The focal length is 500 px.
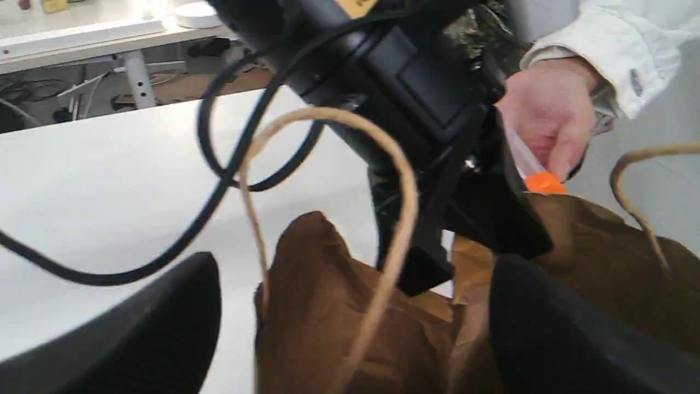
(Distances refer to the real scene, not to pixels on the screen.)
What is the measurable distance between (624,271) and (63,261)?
1.990 ft

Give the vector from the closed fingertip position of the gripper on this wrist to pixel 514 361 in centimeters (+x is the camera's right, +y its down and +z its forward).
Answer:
(3.3, 1.1, -1.7)

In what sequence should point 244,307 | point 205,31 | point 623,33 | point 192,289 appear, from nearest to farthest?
point 192,289 → point 623,33 → point 244,307 → point 205,31

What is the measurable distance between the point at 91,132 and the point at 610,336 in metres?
0.922

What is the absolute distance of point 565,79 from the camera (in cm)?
35.9

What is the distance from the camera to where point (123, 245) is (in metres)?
0.613

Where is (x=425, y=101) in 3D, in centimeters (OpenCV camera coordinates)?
(2.5, -2.4, 17.6)

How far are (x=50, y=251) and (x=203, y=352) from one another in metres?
0.607

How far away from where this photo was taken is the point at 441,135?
0.586 ft

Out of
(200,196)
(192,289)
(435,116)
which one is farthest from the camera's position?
(200,196)

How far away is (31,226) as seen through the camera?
2.143 ft

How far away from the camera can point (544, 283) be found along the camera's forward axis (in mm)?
100

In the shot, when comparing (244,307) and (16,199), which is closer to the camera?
(244,307)

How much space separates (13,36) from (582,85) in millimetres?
1416

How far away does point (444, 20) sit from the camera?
183 millimetres

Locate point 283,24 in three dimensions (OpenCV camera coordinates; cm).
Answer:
(-2.5, -5.0, 17.4)

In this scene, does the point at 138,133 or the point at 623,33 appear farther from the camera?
the point at 138,133

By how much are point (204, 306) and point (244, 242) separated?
1.675 feet

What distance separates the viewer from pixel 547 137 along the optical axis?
1.155 ft

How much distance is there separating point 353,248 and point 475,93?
1.376 ft

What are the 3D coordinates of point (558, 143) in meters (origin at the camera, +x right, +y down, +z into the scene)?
(0.138, -0.017, 0.338)

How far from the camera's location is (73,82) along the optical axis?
2.751 meters

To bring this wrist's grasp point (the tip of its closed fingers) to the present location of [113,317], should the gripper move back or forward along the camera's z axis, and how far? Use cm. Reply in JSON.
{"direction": "back", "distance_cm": 3.7}

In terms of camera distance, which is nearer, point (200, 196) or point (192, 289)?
point (192, 289)

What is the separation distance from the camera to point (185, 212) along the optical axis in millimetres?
663

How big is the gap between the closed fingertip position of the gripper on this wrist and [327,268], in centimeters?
8.4

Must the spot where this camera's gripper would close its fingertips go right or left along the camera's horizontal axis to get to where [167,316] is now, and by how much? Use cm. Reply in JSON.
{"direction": "left", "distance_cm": 3.3}
